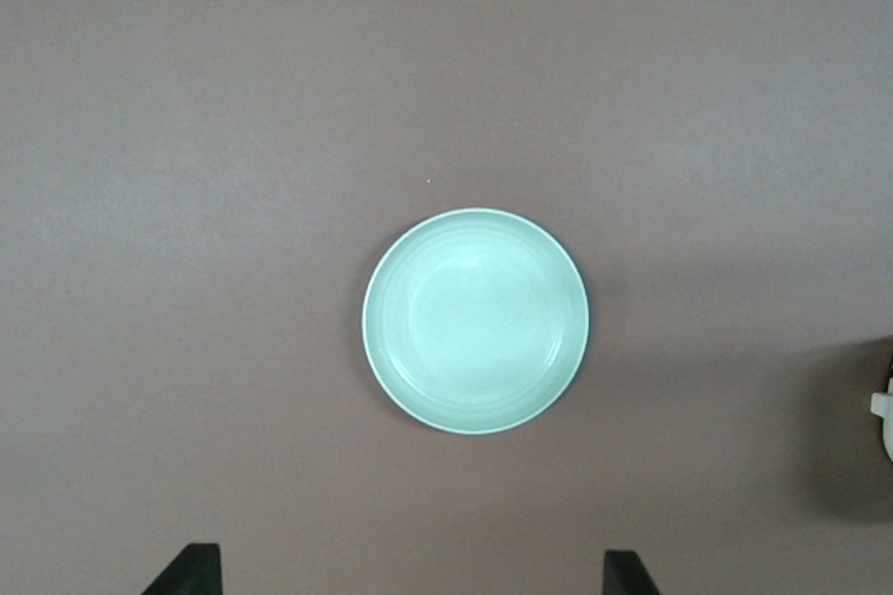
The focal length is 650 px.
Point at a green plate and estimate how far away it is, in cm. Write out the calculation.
Pixel: (475, 310)
Edge pixels: (363, 321), (587, 321)
Apparent size = 587 - 363 = 224 px
Actual size ≈ 18.3 cm
Distance from the camera = focal length · actual size / apparent size = 650 · 18.3 / 224 = 53.1 cm
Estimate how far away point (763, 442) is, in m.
0.566
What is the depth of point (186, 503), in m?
0.571
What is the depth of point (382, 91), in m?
0.514
